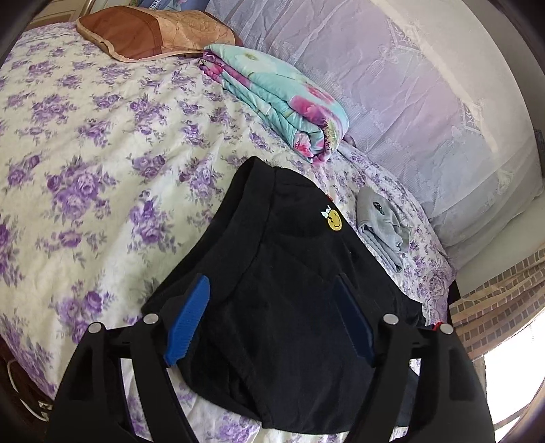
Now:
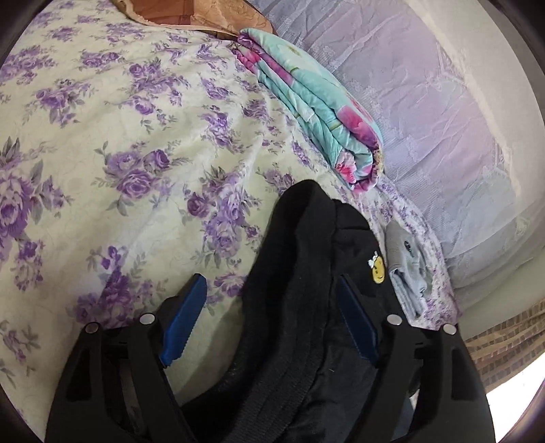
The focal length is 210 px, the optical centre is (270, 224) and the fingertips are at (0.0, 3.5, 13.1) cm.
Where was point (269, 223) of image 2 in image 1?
[230, 186]
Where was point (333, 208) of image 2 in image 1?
[273, 172]
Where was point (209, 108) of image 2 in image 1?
[185, 123]
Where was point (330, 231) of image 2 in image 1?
[269, 186]
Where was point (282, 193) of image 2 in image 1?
[238, 168]
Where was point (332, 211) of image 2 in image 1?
[272, 174]
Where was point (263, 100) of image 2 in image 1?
[225, 107]
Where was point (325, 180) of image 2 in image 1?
[280, 157]
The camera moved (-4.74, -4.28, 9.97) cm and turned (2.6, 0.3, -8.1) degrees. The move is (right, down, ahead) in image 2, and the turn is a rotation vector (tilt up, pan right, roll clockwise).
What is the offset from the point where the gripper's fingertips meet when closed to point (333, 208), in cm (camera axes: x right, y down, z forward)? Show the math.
In image 1: (273, 172)
Lens distortion: small
Without the rotation = (273, 172) rotated by (-2.6, -0.3, 8.1) degrees = (278, 183)
Shift in x = 278 − 333 = -55 px
Pixels from centre = 278 − 270 = 8 px
Depth = (focal length × move right − pixels from centre × move ahead) ÷ shift = (210 × (-4.74) − 8 × 9.97) ÷ (-55) = (-995.4 − 79.76) ÷ (-55) = -1075.16 ÷ (-55) = 19.5 cm
Right of the camera ≈ 6.1 cm
Down from the camera ≈ -1.5 cm
From the fingertips = (right, down, depth) − fingertips = (6.1, -1.5, 19.5) − (0.0, 3.5, 13.1) = (6.1, -5.0, 6.4) cm
Between the fingers? no
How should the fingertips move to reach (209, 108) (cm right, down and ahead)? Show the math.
In image 1: (185, 123)
Lens distortion: too large to triangulate
Estimated depth ≈ 17.6 cm
Right of the camera ≈ -5.9 cm
Down from the camera ≈ -11.2 cm
From the fingertips = (right, down, depth) − fingertips = (-5.9, -11.2, 17.6) − (0.0, 3.5, 13.1) = (-5.9, -14.7, 4.5) cm
Between the fingers? no
